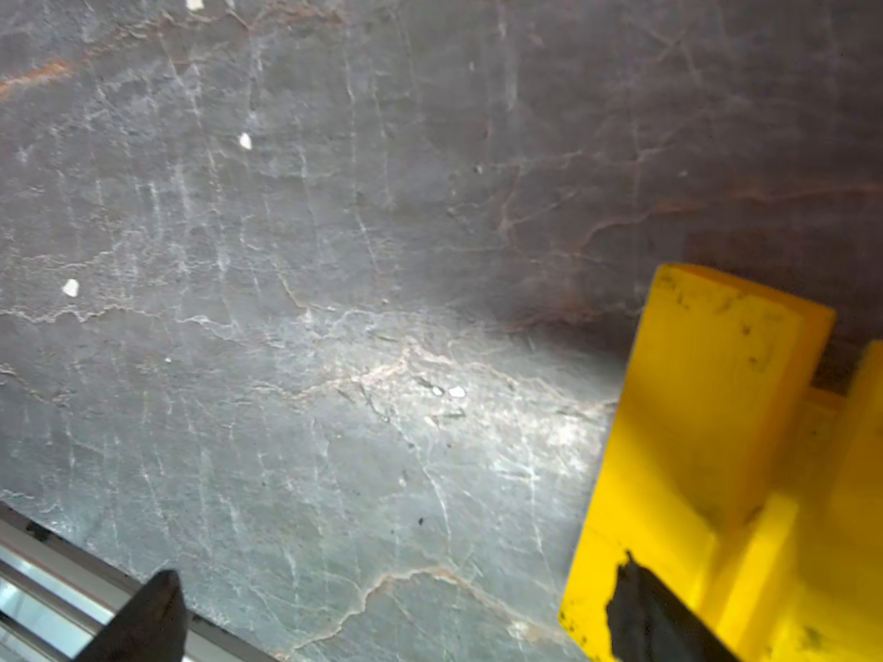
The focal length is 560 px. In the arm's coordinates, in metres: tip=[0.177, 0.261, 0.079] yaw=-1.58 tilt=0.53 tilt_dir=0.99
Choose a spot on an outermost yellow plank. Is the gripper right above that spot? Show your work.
Outermost yellow plank: at (697, 404)
Where the gripper would land: (506, 445)
Error right in the picture ≈ 0.043 m
Error up in the picture ≈ 0.026 m
Picture right, in the arm's axes = (cos(yaw), sin(yaw)) = (cos(-1.58), sin(-1.58)) = (-0.009, -1.000)
Picture up, in the arm's axes = (-sin(yaw), cos(yaw)) = (1.000, -0.009)
Move = error right * picture right + error up * picture up = 0.043 * (-0.009, -1.000) + 0.026 * (1.000, -0.009) = (0.026, -0.043) m
Target = tip + move = (0.177, 0.261) + (0.026, -0.043) = (0.203, 0.218) m
Length of the move = sqrt(0.026^2 + (-0.043)^2) = 0.050 m
Lined up (within 0.02 m)? 0.050 >= 0.02, so no
